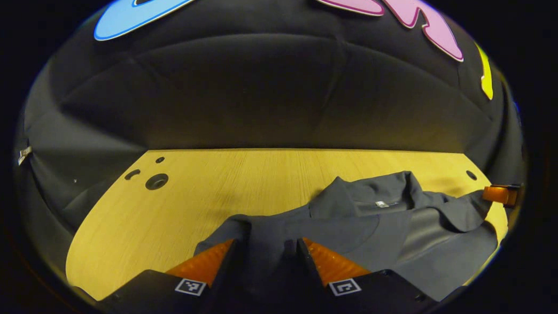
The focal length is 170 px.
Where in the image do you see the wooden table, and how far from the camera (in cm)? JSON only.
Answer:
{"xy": [225, 183], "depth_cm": 27.7}

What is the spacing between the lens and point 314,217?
0.666 ft

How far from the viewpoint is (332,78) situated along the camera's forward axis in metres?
0.230

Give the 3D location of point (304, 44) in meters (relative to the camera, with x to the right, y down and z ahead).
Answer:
(0.039, -0.177, 0.186)

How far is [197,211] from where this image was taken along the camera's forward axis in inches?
8.85

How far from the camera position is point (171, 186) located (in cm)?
26.9

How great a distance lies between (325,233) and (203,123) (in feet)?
0.965

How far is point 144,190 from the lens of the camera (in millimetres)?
256

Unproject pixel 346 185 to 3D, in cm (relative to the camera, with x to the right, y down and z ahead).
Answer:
(10.2, 4.8, 24.0)

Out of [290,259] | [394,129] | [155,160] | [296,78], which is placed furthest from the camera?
[155,160]

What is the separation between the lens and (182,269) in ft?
0.226

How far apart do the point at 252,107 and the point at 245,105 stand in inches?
0.50

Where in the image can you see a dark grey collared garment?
(396,231)

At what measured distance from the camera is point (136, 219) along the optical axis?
0.193m

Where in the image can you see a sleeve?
(269, 231)

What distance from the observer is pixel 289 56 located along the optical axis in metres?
0.203

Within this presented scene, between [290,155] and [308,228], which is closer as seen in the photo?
[308,228]

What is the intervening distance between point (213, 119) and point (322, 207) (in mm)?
252

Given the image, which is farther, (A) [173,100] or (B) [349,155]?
(B) [349,155]

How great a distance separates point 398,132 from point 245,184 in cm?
34.2
